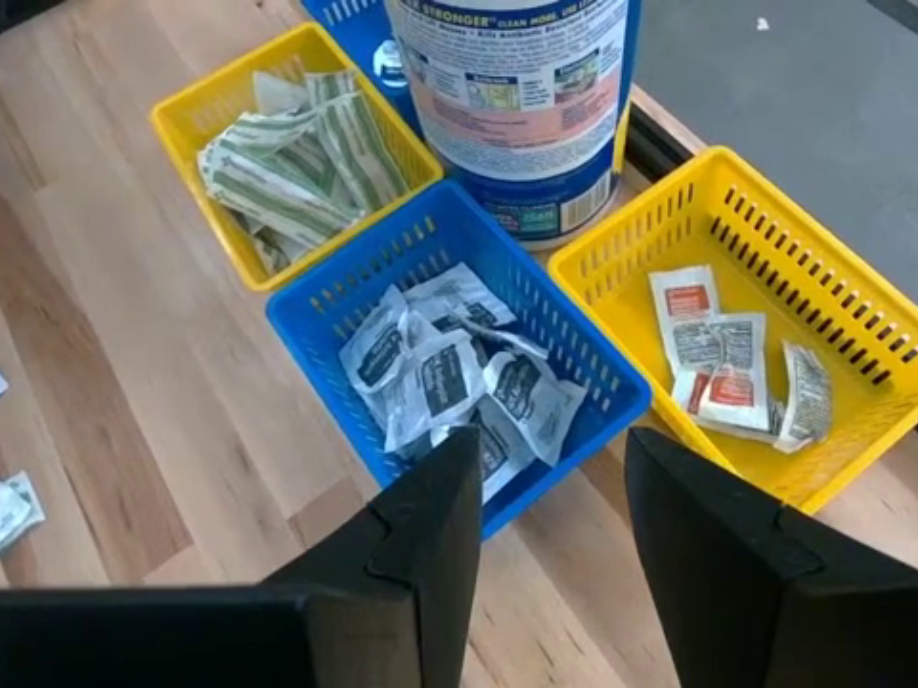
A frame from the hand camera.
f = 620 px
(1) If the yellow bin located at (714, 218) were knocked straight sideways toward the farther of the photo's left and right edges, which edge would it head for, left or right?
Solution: Left.
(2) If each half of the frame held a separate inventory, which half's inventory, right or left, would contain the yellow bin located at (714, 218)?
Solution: Right.
